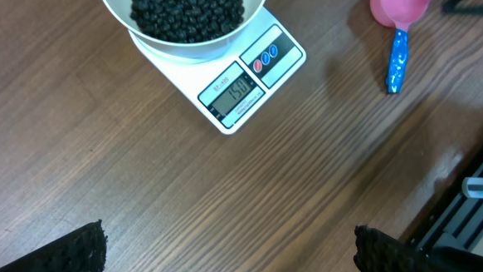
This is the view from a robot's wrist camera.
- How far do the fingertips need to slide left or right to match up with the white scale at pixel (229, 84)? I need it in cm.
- Roughly 0.9 cm to the left for the white scale at pixel (229, 84).
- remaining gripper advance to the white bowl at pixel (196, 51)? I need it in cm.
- 20.8 cm ahead.
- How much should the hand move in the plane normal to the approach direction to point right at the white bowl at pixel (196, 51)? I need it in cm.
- The alignment correction needed for the white bowl at pixel (196, 51) in the end effector's frame is 4.0 cm to the left and 3.7 cm up.
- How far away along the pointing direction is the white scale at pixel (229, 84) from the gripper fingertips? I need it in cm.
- 25.5 cm.
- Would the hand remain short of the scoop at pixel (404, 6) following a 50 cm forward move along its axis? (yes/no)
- no
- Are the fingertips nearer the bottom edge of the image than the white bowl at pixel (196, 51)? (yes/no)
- Yes.
